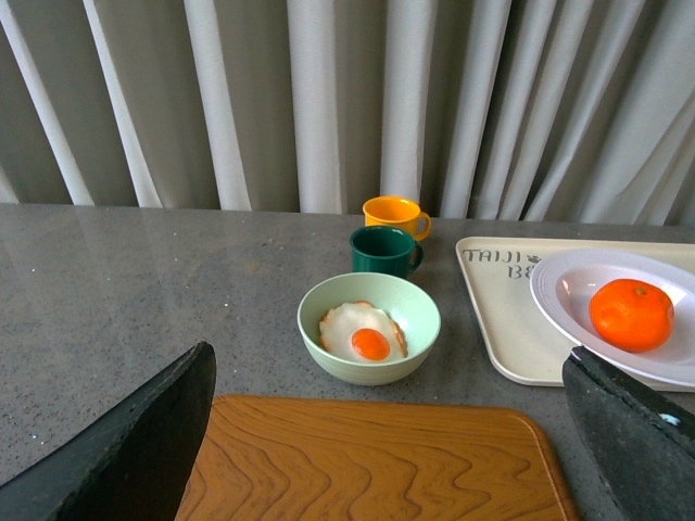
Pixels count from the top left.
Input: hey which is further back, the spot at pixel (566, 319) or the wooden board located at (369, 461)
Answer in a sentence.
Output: Of the pair the spot at pixel (566, 319) and the wooden board located at (369, 461), the one farther out is the spot at pixel (566, 319).
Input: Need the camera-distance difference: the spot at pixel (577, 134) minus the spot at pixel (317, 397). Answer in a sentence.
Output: Relative to the camera, the spot at pixel (577, 134) is deeper than the spot at pixel (317, 397) by 0.219 m.
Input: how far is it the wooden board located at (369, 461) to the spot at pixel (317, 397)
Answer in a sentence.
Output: The wooden board located at (369, 461) and the spot at pixel (317, 397) are 0.080 m apart.
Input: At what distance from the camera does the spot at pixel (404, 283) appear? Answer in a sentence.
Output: Seen from the camera, the spot at pixel (404, 283) lies at a depth of 0.433 m.
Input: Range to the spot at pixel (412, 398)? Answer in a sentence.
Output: The spot at pixel (412, 398) appears at a camera distance of 0.376 m.
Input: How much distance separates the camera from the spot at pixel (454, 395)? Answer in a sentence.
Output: The distance between the lens and the spot at pixel (454, 395) is 0.379 m.
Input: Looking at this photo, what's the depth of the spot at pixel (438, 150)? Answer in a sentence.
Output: The distance from the camera to the spot at pixel (438, 150) is 0.651 m.
